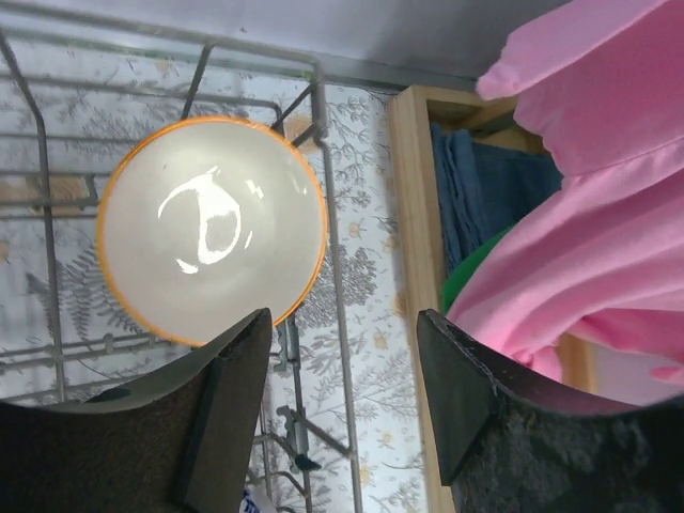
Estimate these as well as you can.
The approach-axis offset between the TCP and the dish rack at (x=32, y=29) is 24.7 cm.
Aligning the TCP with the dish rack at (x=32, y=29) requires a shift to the left.
